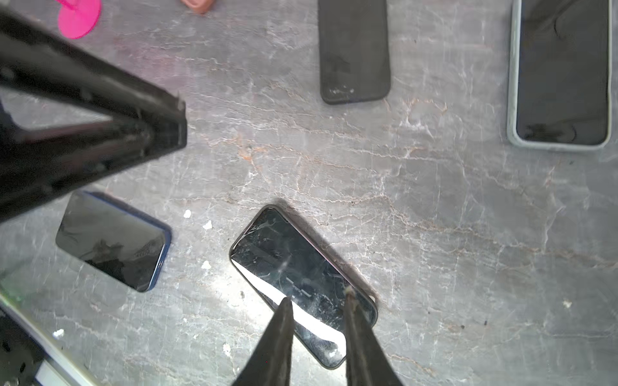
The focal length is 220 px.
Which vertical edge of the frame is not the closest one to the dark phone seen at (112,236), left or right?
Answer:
Right.
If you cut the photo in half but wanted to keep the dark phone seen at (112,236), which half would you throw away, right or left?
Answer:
Right.
